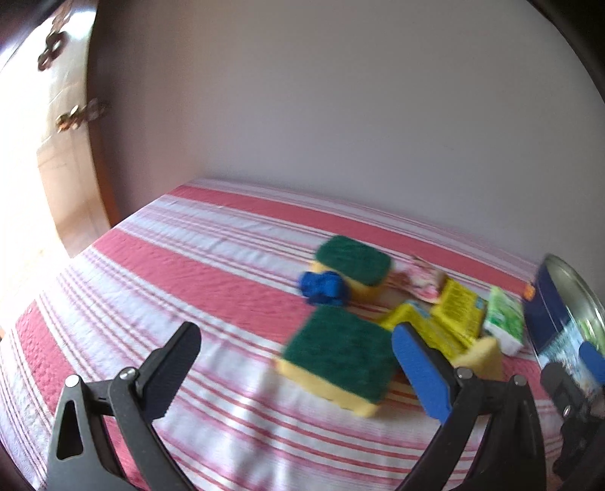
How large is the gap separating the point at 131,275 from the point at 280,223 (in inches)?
7.67

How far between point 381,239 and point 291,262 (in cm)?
13.1

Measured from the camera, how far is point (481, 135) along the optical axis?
0.798 feet

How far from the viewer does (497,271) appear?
0.257m

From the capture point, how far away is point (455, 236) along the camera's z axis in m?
0.326

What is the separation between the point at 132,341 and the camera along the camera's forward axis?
14.3 centimetres

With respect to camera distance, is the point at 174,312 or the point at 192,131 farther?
the point at 192,131

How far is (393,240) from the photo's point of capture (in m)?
0.290

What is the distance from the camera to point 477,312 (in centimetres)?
17.1

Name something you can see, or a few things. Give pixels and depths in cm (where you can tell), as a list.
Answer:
- tin [560, 298]
- green tissue pack [505, 321]
- striped desk [189, 272]: 21.3 cm

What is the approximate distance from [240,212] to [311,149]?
6.56 inches

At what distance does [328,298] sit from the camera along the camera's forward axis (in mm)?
174

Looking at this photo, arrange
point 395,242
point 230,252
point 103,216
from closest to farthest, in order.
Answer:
point 230,252, point 395,242, point 103,216

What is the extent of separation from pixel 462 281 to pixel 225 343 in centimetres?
26.8

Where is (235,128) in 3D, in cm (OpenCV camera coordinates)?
(-11.8, -24.5, 38.5)

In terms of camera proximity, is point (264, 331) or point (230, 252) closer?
point (264, 331)

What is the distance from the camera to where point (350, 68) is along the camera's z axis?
0.871ft

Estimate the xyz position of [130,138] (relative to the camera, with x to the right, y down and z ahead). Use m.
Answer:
(-0.481, -0.342, 0.478)
